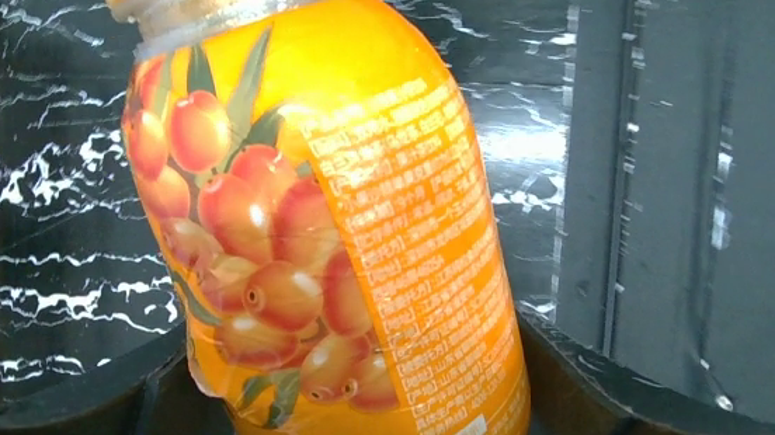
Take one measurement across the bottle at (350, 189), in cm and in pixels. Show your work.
Actual size ≈ 5.3 cm
Edge pixels: (158, 242), (479, 155)
Size in pixels = √((479 - 158)² + (242 - 155)²) = 333 px
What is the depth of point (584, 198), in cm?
39.5
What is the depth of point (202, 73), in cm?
7.5
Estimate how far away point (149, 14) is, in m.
0.08
